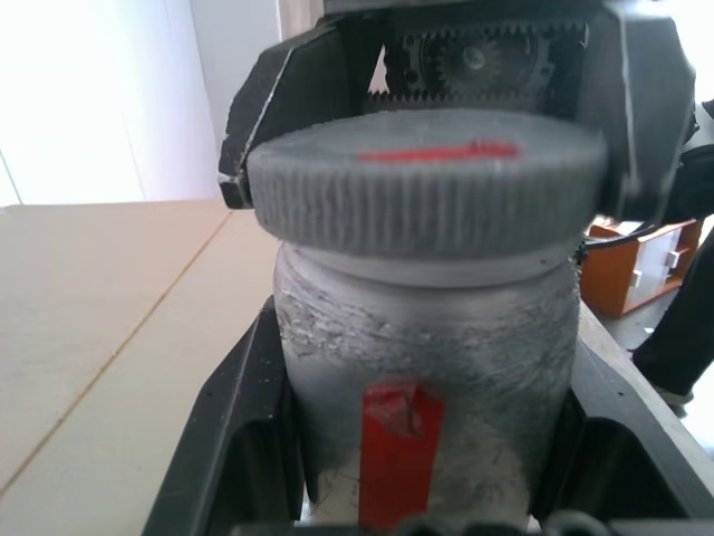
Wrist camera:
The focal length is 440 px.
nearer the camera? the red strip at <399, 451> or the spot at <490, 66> red strip at <399, 451>
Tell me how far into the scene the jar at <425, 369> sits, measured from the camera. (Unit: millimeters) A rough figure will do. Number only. 55
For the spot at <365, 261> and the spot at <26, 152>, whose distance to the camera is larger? spot at <26, 152>
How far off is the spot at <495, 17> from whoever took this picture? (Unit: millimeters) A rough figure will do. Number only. 92
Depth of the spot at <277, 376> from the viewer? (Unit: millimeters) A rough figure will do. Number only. 64
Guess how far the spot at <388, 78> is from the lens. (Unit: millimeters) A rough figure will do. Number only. 109
